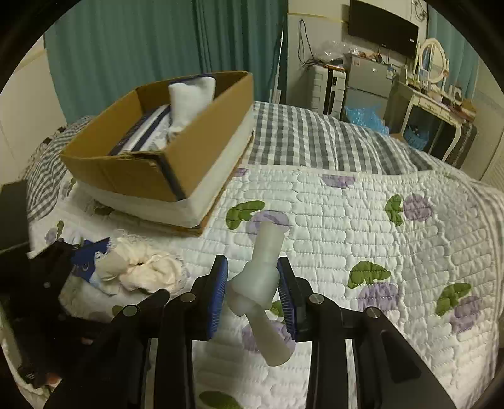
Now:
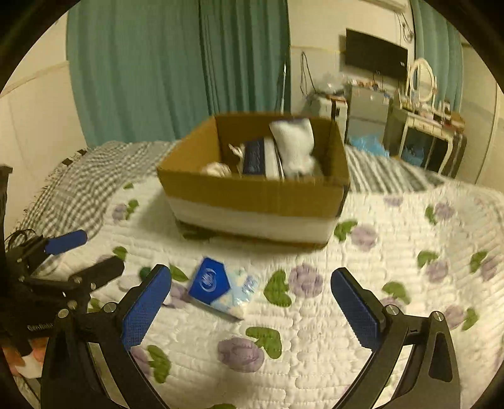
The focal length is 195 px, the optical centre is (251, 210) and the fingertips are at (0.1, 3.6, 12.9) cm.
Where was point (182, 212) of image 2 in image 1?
[87, 191]
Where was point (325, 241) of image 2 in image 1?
[192, 227]
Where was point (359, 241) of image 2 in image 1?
[258, 232]
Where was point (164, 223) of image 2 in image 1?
[86, 199]
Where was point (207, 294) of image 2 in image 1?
[84, 273]
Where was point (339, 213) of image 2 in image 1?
[182, 194]
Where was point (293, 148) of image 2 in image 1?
[179, 111]
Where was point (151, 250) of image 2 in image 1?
[74, 224]
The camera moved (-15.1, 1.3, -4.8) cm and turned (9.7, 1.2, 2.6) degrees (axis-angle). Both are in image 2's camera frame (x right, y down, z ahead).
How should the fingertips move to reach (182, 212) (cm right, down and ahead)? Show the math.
Same point in image 1: (87, 191)
Lens distortion: too large to triangulate
Depth by eye ≈ 24.7 cm
Right of the camera ≈ -9.1 cm
Down from the camera ≈ 0.3 cm
From the fingertips = (right, down, depth) - fingertips = (-9.1, 0.3, 24.7) - (0.1, 3.6, 12.9) = (-9.2, -3.3, 11.8) cm
Is that point where the fingertips would close? no
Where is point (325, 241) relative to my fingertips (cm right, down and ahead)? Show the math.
Same point in image 1: (192, 227)
Lens distortion: small
Without the rotation = (192, 227) rotated by (-9.7, -1.2, -2.6) degrees = (187, 264)
Disparity in x = 187 - 325 = -138 px
Pixels from centre = 187 - 251 = -64 px
Depth = (focal length · move right - pixels from centre · move ahead) / disparity = (195 · (-15.1) - (-64) · (-4.8)) / (-138) = (-2944.5 - 307.2) / (-138) = -3251.7 / (-138) = 23.6 cm
Right of the camera ≈ 9.6 cm
Down from the camera ≈ 3.9 cm
From the fingertips = (right, down, depth) - fingertips = (9.6, 3.9, 23.6) - (0.1, 3.6, 12.9) = (9.5, 0.3, 10.7) cm
Is that point where the fingertips would close? no
